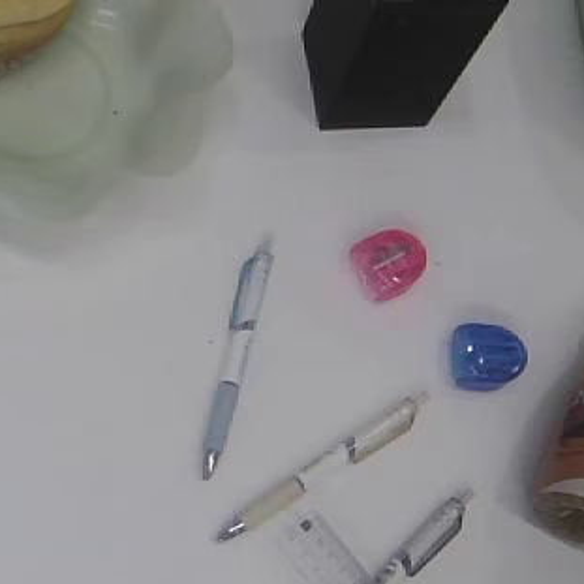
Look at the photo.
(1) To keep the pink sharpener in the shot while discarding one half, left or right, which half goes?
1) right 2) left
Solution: 2
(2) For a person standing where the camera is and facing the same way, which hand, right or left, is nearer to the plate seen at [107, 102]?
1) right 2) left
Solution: 2
